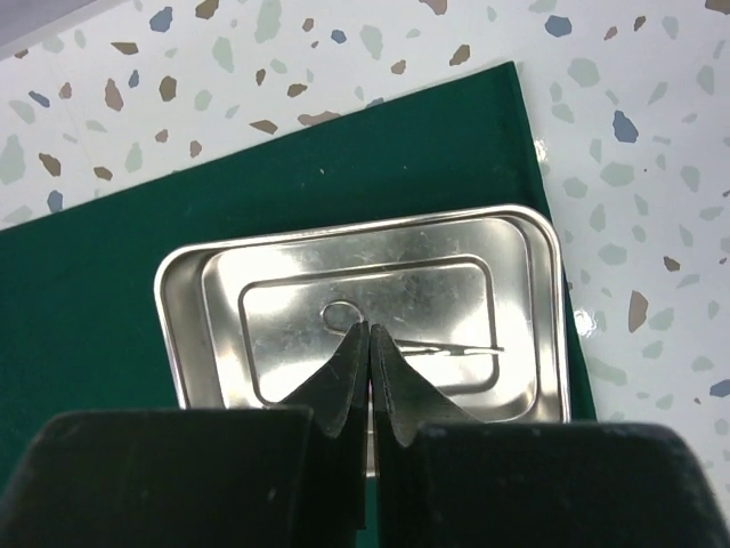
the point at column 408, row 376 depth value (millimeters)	97
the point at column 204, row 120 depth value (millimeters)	296
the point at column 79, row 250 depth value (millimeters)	319
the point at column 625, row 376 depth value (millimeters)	300
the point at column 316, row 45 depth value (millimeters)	282
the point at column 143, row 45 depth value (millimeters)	291
